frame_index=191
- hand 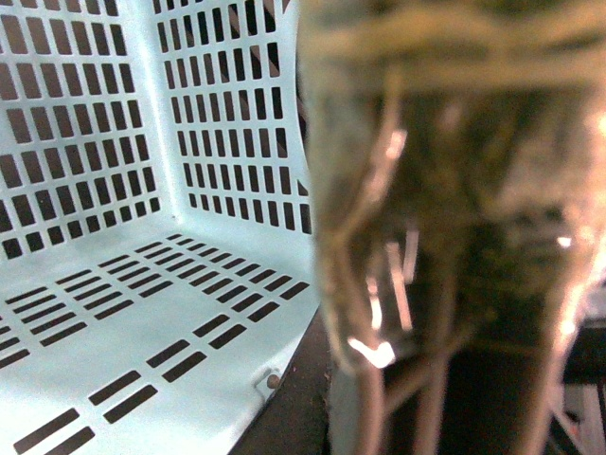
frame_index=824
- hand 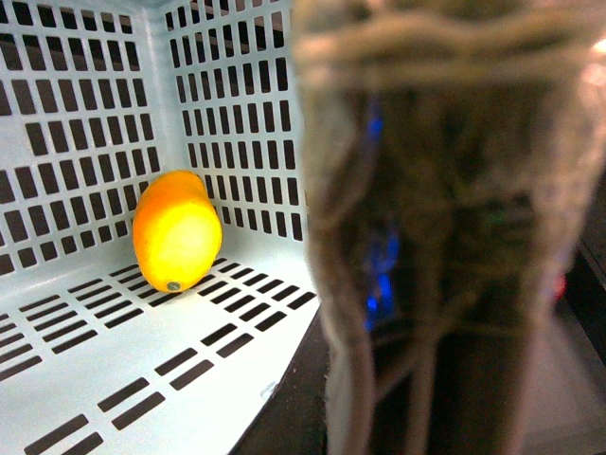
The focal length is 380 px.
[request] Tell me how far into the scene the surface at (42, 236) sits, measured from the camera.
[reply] 28.5 centimeters.
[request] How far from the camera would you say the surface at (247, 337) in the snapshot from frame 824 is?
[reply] 25.3 centimeters.
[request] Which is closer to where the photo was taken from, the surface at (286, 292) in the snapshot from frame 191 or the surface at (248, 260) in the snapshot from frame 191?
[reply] The surface at (286, 292) in the snapshot from frame 191.
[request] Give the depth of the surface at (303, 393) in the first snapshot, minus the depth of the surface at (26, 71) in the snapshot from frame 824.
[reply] -19.0 centimeters.
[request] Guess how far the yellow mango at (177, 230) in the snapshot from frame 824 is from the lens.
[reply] 29.1 centimeters.
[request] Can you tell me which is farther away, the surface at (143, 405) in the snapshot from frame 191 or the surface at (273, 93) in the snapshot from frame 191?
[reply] The surface at (273, 93) in the snapshot from frame 191.
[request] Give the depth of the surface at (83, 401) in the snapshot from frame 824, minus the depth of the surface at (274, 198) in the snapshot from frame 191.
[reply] -10.5 centimeters.
